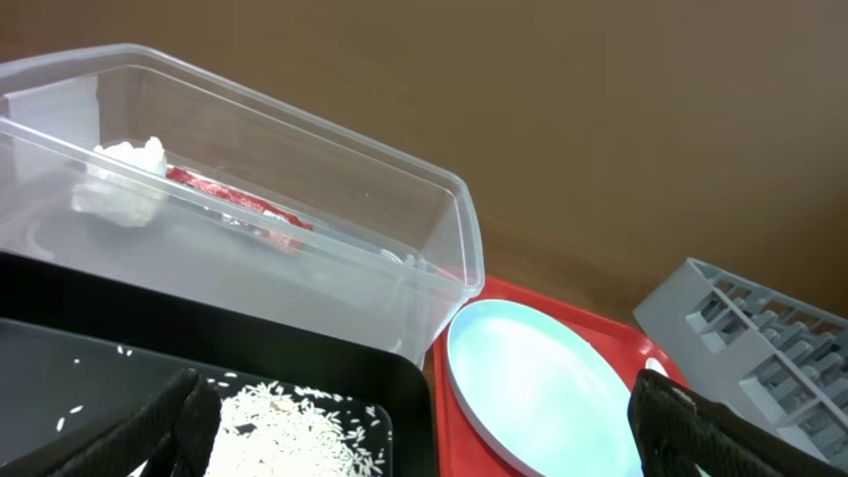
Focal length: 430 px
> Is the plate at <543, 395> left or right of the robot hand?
right
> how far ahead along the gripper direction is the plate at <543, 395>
approx. 0.201 m
